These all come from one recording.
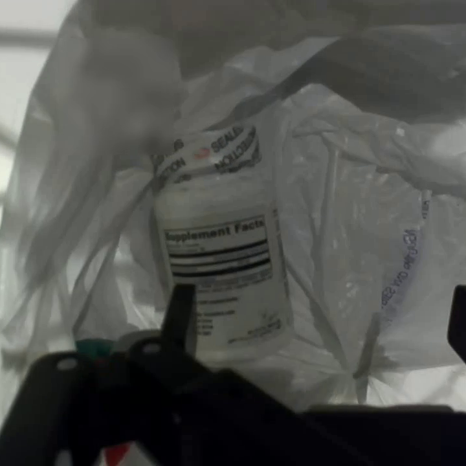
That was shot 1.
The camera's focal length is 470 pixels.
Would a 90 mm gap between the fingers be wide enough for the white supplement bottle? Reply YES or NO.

YES.

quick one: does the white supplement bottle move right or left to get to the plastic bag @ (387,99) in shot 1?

right

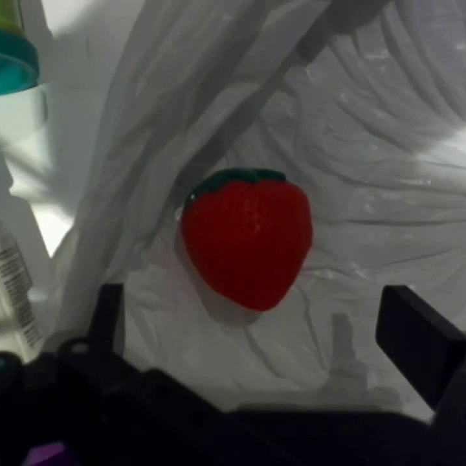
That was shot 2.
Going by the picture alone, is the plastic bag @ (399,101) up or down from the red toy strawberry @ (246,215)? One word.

up

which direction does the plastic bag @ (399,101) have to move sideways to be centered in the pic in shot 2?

left

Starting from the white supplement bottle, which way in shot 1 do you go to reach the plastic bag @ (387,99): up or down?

up

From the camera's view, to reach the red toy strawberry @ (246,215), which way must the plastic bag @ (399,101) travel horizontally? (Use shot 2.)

left

